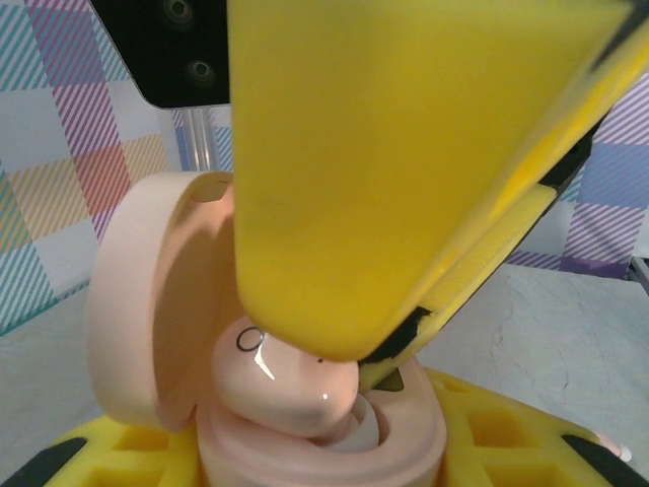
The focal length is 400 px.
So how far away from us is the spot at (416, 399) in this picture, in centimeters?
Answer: around 6.4 centimeters
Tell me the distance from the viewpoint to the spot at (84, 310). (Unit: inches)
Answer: around 19.6 inches
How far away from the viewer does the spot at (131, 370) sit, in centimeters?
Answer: around 4.6 centimeters
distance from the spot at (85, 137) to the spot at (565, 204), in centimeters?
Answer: around 70.1 centimeters
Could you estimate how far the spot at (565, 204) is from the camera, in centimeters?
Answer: around 58.9 centimeters
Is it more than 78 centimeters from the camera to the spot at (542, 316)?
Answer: no
